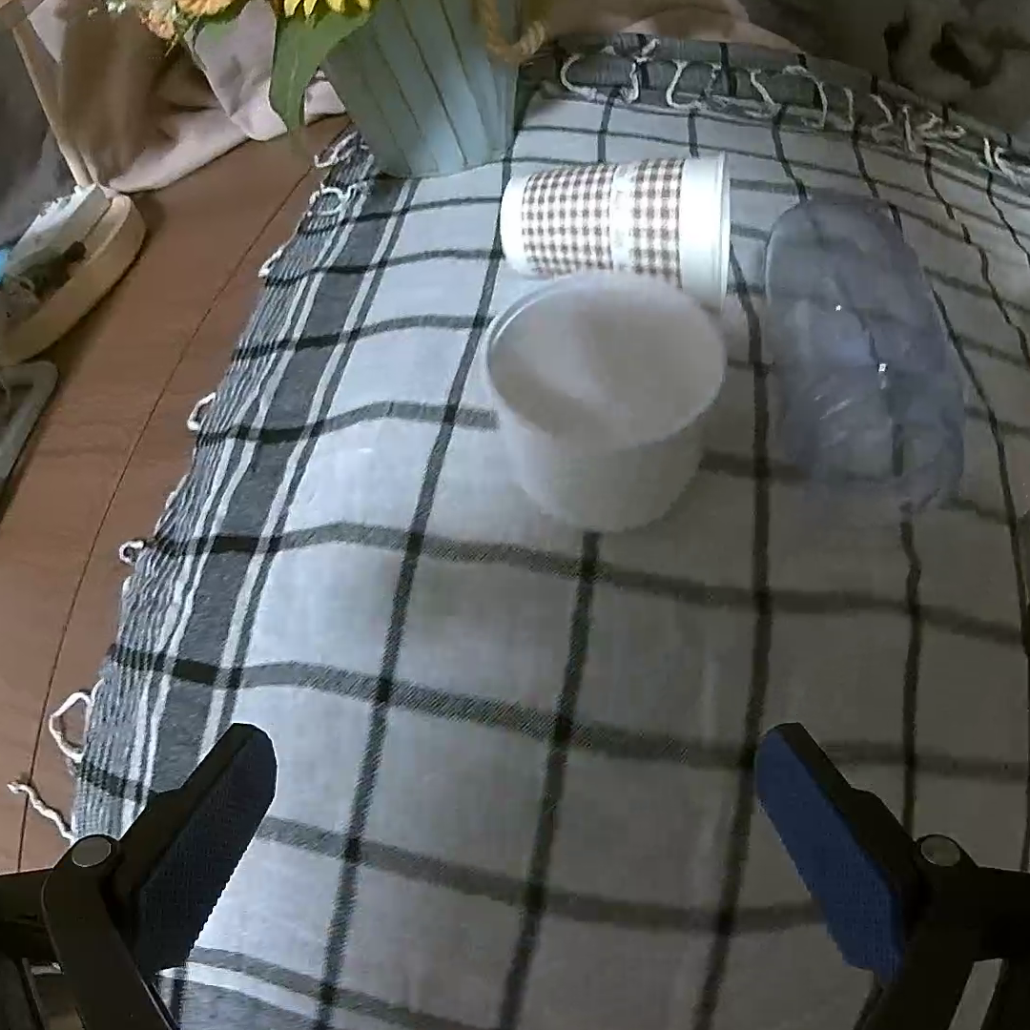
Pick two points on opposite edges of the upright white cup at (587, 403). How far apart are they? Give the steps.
True span ≈ 5.8 cm
Endpoints: (493, 403), (713, 403)
Span in pixels = 713 − 493 = 220 px
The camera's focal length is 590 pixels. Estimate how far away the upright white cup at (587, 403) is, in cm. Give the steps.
Depth = focal length × true span ÷ span in pixels = 590 × 5.8 ÷ 220 = 15.6 cm
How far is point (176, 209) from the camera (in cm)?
36.8
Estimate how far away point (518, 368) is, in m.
0.163
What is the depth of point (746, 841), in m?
0.152
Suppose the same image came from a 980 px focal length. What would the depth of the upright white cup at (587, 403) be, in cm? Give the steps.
Depth = focal length × true span ÷ span in pixels = 980 × 5.8 ÷ 220 = 25.8 cm
